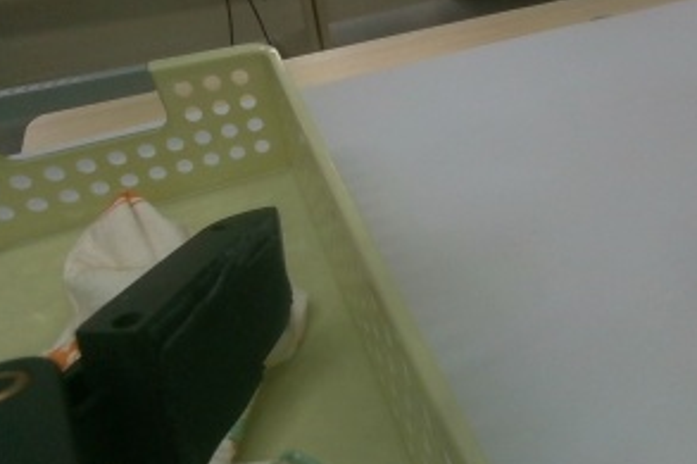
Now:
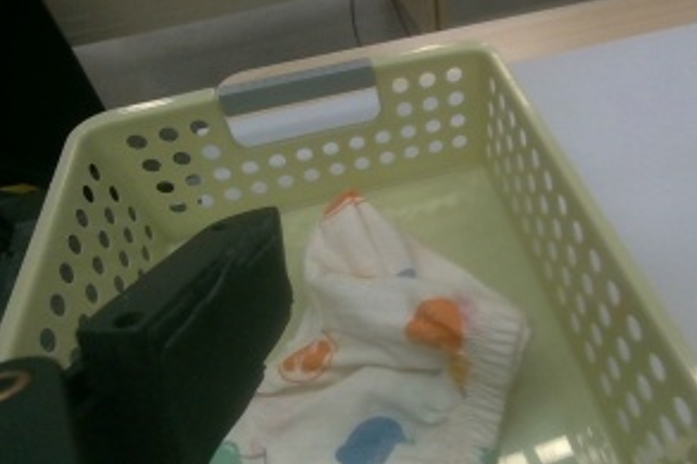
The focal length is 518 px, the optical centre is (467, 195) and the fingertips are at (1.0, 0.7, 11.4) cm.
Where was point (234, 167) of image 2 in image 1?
[0, 183]
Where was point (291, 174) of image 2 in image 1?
[74, 188]
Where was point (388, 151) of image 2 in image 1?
[185, 158]
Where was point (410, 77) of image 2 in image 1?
[193, 80]
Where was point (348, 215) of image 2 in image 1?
[120, 214]
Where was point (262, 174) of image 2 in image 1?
[38, 190]
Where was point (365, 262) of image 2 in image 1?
[132, 256]
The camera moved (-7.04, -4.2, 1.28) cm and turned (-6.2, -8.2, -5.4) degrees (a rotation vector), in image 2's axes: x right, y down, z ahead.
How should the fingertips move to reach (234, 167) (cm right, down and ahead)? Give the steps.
Same point in image 1: (0, 183)
Lens distortion: small
Corrected for the turn = (0, 183) rotated by (6.2, 8.2, 5.4) degrees = (120, 94)
Parallax in x = 120 - 234 = -114 px
Pixels from centre = 120 - 467 = -347 px
Depth = (focal length * move right - pixels from centre * move ahead) / parallax = (518 * (-7.04) - (-347) * 1.28) / (-114) = (-3646.72 - (-444.16)) / (-114) = -3202.56 / (-114) = 28.1 cm
Right of the camera = (x - centre x) * depth / focal length = (234 - 467) * 28.1 / 518 = -12.6 cm
Down from the camera = (y - centre y) * depth / focal length = (167 - 195) * 28.1 / 518 = -1.5 cm
Offset = (right, down, depth) - fingertips = (-12.6, -1.5, 28.1) - (1.0, 0.7, 11.4) = (-13.6, -2.2, 16.7) cm
Between the fingers? no
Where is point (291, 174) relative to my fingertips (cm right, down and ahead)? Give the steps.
Same point in image 1: (74, 188)
Lens distortion: small
Corrected for the turn = (74, 188) rotated by (6.2, 8.2, 5.4) degrees = (181, 104)
Parallax in x = 181 - 291 = -110 px
Pixels from centre = 181 - 467 = -286 px
Depth = (focal length * move right - pixels from centre * move ahead) / parallax = (518 * (-7.04) - (-286) * 1.28) / (-110) = (-3646.72 - (-366.08)) / (-110) = -3280.64 / (-110) = 29.8 cm
Right of the camera = (x - centre x) * depth / focal length = (291 - 467) * 29.8 / 518 = -10.1 cm
Down from the camera = (y - centre y) * depth / focal length = (174 - 195) * 29.8 / 518 = -1.2 cm
Offset = (right, down, depth) - fingertips = (-10.1, -1.2, 29.8) - (1.0, 0.7, 11.4) = (-11.1, -1.9, 18.4) cm
Between the fingers? no
